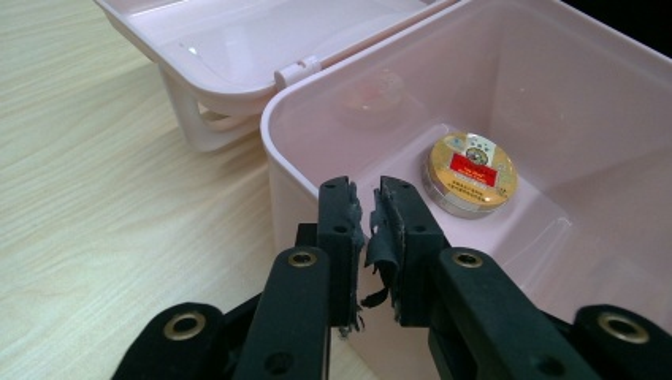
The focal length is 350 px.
Q1. Depth of the tin at x=473, y=171 from the viewer (m)?
A1. 0.263

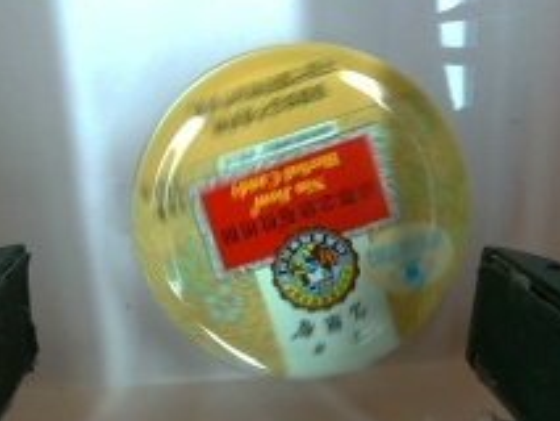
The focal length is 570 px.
Q2. Depth of the surface at x=153, y=359 from the viewer (m)?
A2. 0.149

